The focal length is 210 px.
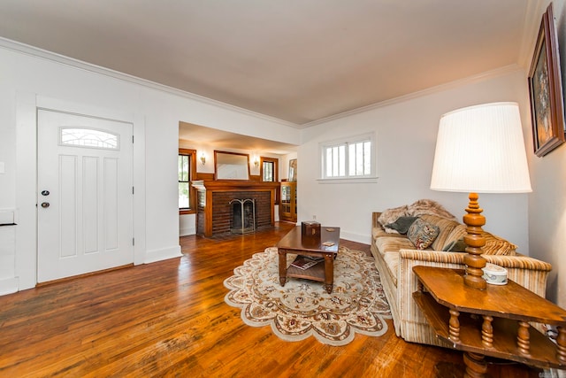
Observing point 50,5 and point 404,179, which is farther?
point 404,179

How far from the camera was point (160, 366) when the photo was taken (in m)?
1.31

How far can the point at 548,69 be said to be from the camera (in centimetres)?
126

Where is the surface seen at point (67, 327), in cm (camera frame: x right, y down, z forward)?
(-170, 110, 169)

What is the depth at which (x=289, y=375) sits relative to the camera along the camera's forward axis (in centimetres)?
125

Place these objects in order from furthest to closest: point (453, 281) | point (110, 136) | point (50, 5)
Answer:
point (110, 136), point (50, 5), point (453, 281)

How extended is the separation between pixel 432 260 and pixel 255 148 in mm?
4816

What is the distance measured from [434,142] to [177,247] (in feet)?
14.2

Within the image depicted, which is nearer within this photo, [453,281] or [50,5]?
[453,281]

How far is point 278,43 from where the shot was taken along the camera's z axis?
225 cm

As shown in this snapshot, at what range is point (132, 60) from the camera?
101 inches

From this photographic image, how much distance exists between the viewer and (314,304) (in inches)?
77.0

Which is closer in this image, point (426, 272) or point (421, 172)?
point (426, 272)

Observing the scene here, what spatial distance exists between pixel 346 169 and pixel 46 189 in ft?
15.0

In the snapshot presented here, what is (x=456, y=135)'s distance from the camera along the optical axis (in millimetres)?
1101

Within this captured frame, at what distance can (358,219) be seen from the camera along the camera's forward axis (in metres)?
4.23

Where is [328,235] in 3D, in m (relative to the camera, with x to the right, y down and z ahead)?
(0.60, 0.62, 2.83)

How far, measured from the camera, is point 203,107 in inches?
145

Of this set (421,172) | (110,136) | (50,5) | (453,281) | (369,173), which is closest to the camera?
(453,281)

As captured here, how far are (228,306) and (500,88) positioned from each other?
4179mm

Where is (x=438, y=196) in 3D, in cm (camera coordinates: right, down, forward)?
(238, 12, 329)

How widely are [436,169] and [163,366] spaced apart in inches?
78.9

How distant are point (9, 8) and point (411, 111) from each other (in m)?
4.78
